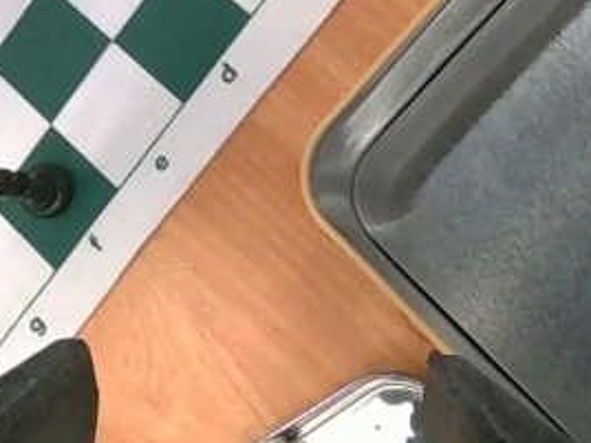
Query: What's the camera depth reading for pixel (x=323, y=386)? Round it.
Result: 30 cm
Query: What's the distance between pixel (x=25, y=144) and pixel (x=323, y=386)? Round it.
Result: 14 cm
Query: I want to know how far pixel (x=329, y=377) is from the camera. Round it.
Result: 30 cm
